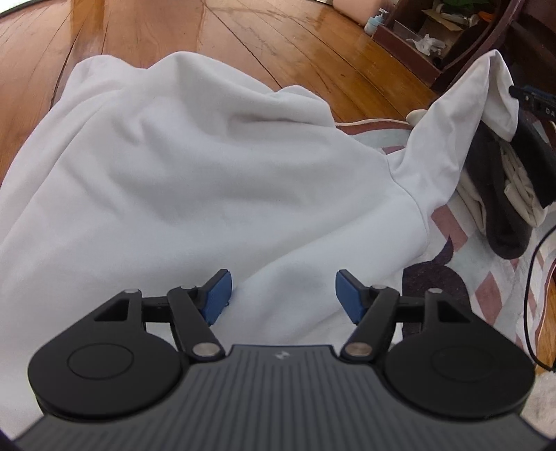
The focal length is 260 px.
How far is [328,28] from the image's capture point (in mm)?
687

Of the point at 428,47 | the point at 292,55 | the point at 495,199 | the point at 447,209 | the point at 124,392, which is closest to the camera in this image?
the point at 124,392

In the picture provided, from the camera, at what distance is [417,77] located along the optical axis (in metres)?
0.75

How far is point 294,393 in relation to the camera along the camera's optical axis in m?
0.05

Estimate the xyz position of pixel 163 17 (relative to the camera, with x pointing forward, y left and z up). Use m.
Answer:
(0.415, 0.283, 0.470)

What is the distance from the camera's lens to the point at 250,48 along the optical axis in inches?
16.67

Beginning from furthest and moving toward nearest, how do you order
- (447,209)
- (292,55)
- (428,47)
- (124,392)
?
1. (428,47)
2. (292,55)
3. (447,209)
4. (124,392)

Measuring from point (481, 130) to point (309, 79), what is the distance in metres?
0.31

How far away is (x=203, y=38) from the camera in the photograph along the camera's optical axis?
0.40 m

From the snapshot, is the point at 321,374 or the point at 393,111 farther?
the point at 393,111

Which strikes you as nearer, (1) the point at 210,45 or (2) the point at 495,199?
(2) the point at 495,199

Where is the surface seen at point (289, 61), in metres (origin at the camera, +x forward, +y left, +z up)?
(0.439, -0.010, 0.305)

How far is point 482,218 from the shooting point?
34.7cm

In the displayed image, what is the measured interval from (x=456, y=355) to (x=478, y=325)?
0.063ft

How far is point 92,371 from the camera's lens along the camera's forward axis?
4.3 cm

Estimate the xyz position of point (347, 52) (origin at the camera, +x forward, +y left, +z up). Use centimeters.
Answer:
(59.5, -17.3, 45.8)

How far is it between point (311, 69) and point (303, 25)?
32.6cm

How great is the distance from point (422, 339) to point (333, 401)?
0.04m

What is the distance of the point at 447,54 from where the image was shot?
734mm

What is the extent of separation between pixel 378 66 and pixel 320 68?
292 millimetres

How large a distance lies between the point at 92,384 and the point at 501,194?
1.480ft

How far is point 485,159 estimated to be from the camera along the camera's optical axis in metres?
0.30

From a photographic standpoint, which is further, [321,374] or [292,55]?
[292,55]
